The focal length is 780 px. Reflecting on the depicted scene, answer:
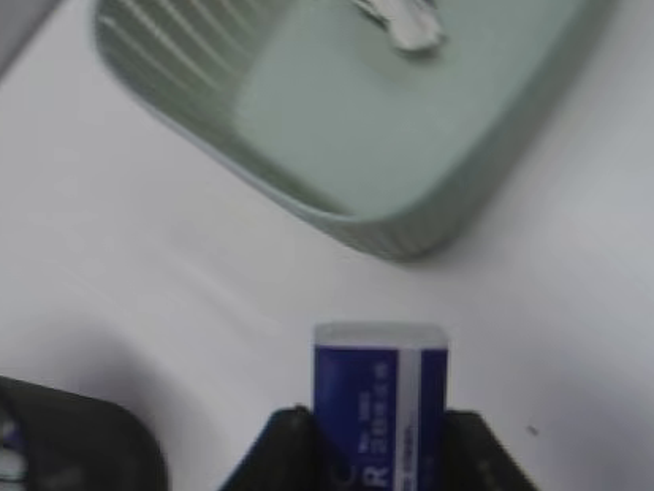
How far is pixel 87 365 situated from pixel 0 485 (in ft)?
0.264

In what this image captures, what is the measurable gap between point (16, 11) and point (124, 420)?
20.5 centimetres

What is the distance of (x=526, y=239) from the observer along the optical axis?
316 millimetres

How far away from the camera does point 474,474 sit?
9.5 cm

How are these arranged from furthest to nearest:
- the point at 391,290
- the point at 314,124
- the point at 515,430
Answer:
1. the point at 314,124
2. the point at 391,290
3. the point at 515,430

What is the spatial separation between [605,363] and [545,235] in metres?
0.056

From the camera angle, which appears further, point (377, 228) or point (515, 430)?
point (515, 430)

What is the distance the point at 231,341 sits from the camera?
13.00 inches

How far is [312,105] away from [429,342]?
0.254 metres

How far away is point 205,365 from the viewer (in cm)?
33.0

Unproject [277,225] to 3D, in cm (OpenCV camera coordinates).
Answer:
(-2.1, -0.9, 34.1)

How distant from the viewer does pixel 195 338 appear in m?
0.334

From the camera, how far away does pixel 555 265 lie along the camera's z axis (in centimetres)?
31.1

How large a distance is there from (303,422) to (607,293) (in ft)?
0.730

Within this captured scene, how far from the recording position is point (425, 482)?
4.19 inches

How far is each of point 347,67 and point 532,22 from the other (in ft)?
0.272

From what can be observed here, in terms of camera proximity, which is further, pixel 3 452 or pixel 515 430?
pixel 515 430

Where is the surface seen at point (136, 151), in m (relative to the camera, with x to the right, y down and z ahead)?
(-0.088, -0.044, 0.366)

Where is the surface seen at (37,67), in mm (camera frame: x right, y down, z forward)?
(-141, -87, 391)

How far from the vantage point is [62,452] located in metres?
0.245

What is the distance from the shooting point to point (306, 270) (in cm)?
33.2

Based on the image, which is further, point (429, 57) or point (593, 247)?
point (429, 57)

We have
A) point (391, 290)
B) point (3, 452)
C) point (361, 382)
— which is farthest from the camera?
point (391, 290)
